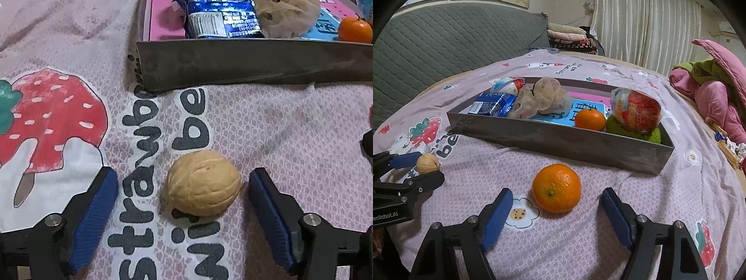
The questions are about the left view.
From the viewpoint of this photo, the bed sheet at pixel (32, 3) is twenty-seven centimetres away.
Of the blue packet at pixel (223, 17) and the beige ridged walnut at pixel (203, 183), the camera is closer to the beige ridged walnut.
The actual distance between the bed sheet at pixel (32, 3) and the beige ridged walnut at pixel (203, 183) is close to thirty-four centimetres.
